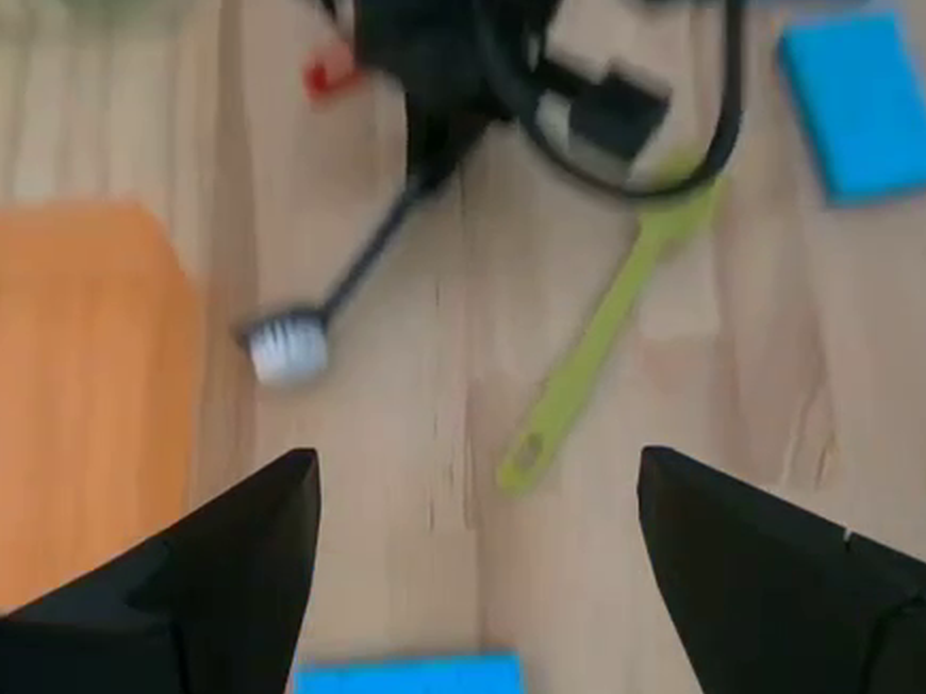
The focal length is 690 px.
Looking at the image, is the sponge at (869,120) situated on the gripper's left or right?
Pretty sure it's right.
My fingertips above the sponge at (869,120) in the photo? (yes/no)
No.
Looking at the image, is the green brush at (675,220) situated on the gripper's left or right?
Pretty sure it's right.
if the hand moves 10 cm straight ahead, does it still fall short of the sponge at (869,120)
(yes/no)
Yes.
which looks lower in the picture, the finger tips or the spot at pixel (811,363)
The finger tips are lower in the picture.
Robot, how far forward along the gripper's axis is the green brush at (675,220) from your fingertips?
That'd be 27.2 cm.
